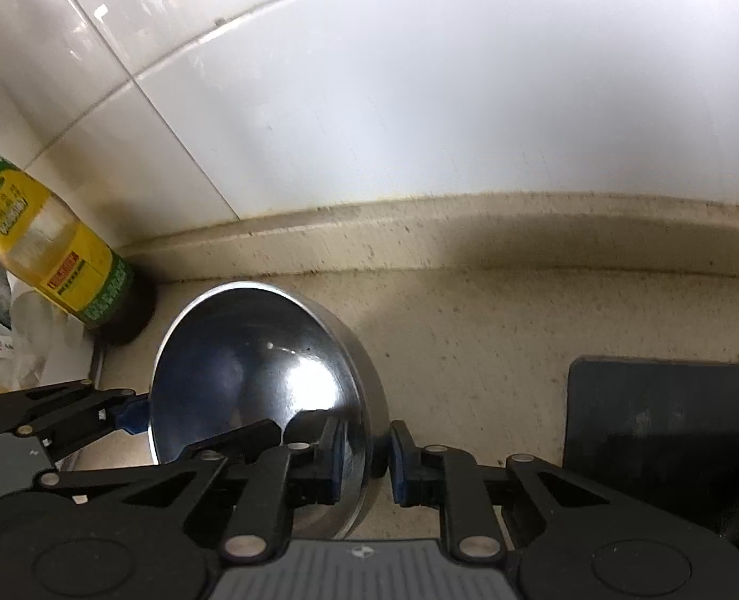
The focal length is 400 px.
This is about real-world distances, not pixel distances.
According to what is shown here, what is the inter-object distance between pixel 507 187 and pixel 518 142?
0.095ft

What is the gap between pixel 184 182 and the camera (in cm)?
23.3

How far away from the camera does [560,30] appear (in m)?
0.114

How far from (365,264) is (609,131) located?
160 millimetres

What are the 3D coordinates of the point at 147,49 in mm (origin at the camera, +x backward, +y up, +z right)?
(-149, 131, -111)

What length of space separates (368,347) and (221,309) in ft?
0.302

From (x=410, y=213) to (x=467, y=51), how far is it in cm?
9.3

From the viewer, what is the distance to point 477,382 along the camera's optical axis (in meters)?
0.186

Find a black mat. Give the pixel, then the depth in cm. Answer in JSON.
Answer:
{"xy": [679, 418], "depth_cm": 13.4}

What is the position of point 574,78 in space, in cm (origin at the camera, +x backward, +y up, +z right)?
(-12.9, 9.3, 8.4)

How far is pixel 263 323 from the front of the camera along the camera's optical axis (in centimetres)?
15.8

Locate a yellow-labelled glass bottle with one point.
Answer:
(43, 242)

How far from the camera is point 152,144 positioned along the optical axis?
0.680ft

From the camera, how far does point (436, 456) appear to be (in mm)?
93

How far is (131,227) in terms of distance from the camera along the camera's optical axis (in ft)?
0.940

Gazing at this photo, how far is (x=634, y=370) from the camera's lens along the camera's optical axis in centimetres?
15.4

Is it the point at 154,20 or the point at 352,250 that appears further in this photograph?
the point at 352,250

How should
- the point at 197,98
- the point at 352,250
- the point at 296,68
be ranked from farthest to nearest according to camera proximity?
1. the point at 352,250
2. the point at 197,98
3. the point at 296,68

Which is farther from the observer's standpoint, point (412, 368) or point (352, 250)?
point (352, 250)
